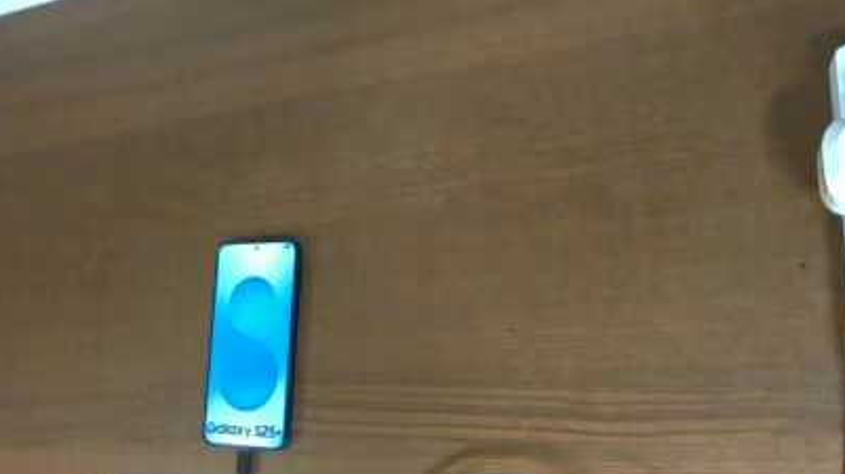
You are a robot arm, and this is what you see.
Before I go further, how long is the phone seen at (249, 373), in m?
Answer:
0.155 m
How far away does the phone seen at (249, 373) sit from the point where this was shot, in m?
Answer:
0.519 m
